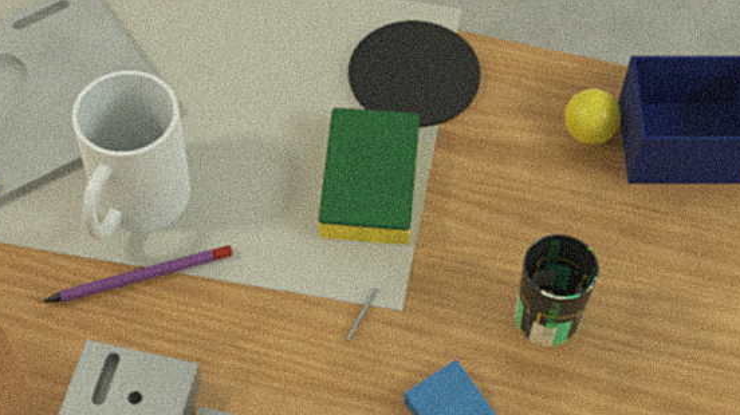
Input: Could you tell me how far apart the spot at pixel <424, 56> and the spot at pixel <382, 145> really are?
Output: Approx. 10.9 centimetres
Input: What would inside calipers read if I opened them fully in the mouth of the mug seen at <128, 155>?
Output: Approx. 6.7 centimetres
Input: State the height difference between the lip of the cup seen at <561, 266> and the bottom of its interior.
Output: Approx. 6.3 centimetres
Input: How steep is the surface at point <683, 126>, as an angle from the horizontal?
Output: Approx. 0°
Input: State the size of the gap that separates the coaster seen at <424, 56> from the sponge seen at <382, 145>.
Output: Approx. 0.5 centimetres
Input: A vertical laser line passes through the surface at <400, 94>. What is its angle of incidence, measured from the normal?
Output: Approx. 0°
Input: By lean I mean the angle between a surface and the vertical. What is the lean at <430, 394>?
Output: Approx. 76°
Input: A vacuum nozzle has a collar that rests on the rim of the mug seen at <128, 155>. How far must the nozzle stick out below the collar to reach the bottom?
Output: Approx. 9.4 centimetres
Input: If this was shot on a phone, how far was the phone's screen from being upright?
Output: Approx. 57°
